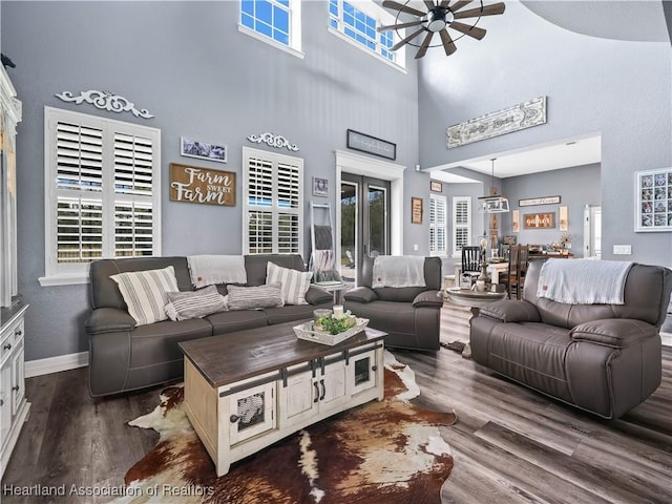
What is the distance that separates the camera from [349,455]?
1.74 metres

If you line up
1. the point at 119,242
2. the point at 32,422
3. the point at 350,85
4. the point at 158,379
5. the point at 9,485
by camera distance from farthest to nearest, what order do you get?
1. the point at 350,85
2. the point at 119,242
3. the point at 158,379
4. the point at 32,422
5. the point at 9,485

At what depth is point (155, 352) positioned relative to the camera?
2490mm

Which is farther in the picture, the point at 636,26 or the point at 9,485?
the point at 636,26

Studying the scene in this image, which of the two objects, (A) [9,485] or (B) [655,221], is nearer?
(A) [9,485]

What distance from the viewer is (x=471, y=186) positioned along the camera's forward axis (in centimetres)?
861

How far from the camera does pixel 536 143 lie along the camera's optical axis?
15.3 ft

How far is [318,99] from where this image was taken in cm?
477

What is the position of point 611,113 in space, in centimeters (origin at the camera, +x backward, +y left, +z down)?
(-403, -340, -171)

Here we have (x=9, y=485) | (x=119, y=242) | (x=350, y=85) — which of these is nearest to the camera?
(x=9, y=485)

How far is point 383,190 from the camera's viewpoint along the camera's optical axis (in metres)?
5.93

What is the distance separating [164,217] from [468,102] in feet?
16.1

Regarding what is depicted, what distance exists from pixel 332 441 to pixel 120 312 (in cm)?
200

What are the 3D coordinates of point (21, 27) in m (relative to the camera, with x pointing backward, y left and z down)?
(-2.82, 2.72, -1.94)

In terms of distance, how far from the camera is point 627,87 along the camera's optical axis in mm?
3893

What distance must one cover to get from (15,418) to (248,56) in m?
4.16

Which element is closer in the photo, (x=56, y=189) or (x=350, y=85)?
(x=56, y=189)

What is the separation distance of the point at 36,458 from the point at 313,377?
1.50 m

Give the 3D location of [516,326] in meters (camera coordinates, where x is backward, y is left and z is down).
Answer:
(-2.58, -1.43, 0.59)

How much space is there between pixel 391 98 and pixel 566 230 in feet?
18.8

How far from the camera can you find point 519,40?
4.77 meters

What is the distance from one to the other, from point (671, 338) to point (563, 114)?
2.99m

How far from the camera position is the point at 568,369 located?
214 centimetres
